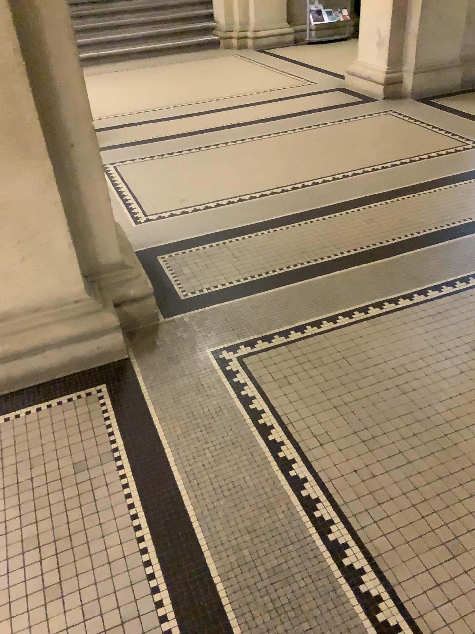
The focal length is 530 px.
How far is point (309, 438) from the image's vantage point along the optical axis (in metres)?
1.79

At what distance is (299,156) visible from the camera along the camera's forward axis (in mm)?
4133

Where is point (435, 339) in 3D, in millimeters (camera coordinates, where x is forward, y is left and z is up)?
(2168, -818, -120)

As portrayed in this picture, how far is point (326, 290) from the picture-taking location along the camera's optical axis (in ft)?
8.43

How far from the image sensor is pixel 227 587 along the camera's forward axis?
4.57 ft

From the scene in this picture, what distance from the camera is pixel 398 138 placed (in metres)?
4.34

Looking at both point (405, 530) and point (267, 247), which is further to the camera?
point (267, 247)

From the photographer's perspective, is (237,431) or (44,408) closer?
(237,431)

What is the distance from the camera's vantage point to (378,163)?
3.89 meters

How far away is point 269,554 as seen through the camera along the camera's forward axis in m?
1.46

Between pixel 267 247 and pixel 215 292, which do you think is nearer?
pixel 215 292

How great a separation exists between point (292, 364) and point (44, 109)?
1.32 m

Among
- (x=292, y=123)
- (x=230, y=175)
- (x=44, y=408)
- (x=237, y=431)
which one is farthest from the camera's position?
(x=292, y=123)

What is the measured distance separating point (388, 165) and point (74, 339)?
2.73 m

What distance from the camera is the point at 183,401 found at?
6.49 feet

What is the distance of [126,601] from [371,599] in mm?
632

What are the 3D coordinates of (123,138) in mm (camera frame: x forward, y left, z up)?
(4789, 1023, 1555)

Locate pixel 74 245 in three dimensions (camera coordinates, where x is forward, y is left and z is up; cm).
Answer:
(210, 65, 26)

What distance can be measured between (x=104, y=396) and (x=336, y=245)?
156 centimetres

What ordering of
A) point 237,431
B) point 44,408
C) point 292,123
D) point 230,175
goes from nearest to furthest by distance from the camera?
1. point 237,431
2. point 44,408
3. point 230,175
4. point 292,123

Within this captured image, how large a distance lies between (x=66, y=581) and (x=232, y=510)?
494 millimetres

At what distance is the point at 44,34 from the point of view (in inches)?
69.3

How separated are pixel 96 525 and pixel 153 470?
240mm
